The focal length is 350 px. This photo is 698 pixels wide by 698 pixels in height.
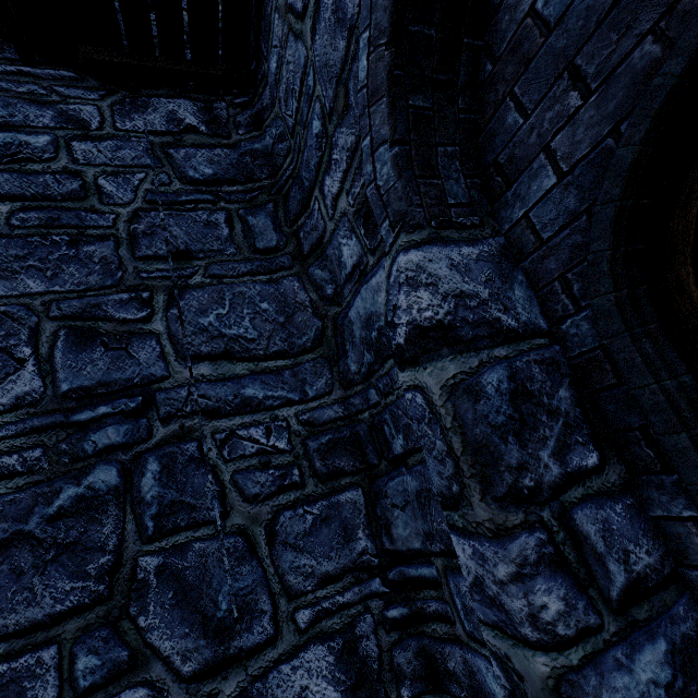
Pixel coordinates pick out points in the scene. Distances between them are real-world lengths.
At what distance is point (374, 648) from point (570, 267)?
8.82 feet

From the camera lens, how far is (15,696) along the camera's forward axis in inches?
71.7

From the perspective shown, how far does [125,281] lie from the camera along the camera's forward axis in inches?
111

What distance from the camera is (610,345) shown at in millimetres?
1421

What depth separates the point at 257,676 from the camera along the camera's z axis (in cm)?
214

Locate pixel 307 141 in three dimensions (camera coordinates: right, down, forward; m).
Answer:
(-0.36, -1.77, 2.97)

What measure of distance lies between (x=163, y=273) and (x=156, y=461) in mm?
1531

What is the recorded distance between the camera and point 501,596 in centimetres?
138

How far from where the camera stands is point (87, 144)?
3.18 m

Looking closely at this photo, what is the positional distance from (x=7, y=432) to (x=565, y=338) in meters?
3.33

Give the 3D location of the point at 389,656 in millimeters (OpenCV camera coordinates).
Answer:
(279, 2091, 2377)

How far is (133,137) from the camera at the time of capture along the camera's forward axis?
3361 millimetres

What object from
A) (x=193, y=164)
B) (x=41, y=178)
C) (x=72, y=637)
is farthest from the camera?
(x=193, y=164)

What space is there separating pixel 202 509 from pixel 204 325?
4.58ft

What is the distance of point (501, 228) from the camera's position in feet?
6.40

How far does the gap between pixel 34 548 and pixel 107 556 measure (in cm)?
39

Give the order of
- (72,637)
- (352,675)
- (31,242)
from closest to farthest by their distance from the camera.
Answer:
(72,637), (352,675), (31,242)

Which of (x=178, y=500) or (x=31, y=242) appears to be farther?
(x=31, y=242)

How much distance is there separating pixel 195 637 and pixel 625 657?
2.21 m

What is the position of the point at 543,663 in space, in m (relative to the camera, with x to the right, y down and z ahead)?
(0.69, 1.12, 1.25)

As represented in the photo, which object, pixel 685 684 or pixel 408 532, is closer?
pixel 685 684

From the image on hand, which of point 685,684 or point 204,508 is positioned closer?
point 685,684

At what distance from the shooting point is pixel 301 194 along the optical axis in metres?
3.27
